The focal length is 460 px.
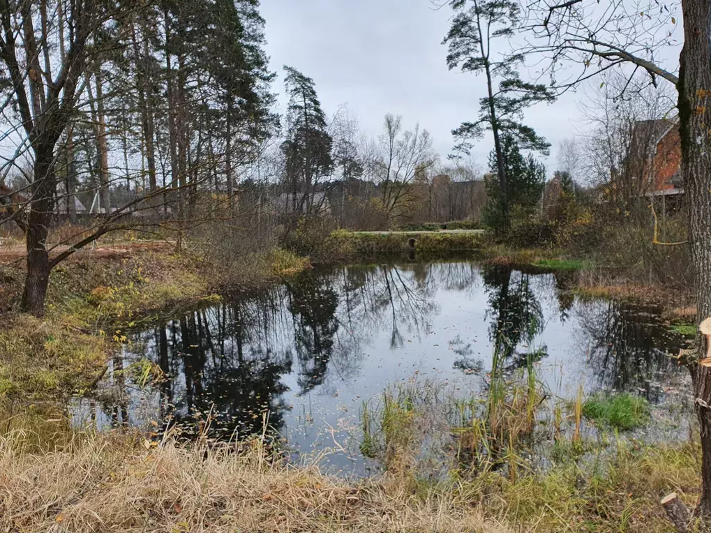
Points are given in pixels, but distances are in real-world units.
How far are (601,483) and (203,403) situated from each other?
14.5ft

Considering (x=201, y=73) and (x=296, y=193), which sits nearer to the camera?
(x=201, y=73)

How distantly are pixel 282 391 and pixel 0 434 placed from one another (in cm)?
317

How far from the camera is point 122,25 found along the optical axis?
4459mm

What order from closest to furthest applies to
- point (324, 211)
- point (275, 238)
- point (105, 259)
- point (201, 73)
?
point (201, 73), point (105, 259), point (275, 238), point (324, 211)

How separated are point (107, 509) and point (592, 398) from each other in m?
5.03

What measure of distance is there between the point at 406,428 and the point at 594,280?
34.7 ft

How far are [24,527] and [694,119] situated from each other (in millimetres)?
4321

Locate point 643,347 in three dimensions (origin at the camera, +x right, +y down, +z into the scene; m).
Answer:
(4.80, 1.36, 7.63)

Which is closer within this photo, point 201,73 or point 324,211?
point 201,73

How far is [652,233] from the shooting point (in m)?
10.9

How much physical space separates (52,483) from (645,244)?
12154mm

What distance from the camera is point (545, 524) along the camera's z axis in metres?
2.98

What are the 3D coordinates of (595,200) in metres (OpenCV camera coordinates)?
(9.02, -2.48, 17.23)

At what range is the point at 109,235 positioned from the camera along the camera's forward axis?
1465 cm

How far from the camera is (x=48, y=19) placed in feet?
13.2

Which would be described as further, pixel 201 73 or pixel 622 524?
pixel 201 73

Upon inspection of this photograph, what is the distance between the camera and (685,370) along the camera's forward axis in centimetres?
642

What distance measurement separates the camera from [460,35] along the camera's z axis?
2227cm

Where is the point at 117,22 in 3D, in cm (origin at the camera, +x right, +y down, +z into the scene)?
(-249, -255, 479)

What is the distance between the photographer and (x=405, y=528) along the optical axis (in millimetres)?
2480

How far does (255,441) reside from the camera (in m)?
3.92

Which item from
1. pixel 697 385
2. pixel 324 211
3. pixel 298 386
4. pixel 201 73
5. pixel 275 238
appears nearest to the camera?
pixel 697 385
